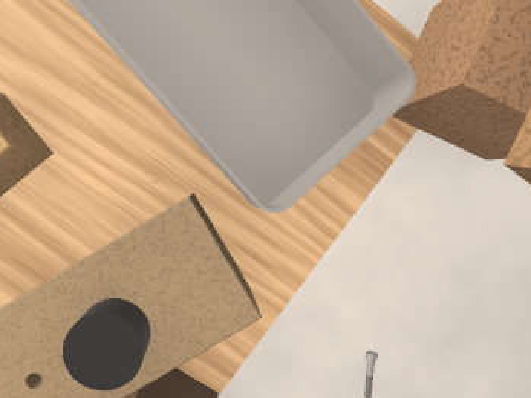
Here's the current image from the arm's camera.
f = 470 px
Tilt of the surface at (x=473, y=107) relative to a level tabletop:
90 deg
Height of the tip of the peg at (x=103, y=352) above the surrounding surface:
21 mm
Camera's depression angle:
83 deg
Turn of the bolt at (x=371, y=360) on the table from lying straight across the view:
86 deg
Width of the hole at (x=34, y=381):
7 mm
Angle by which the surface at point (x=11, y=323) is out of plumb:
90 deg
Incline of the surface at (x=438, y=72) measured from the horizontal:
90 deg
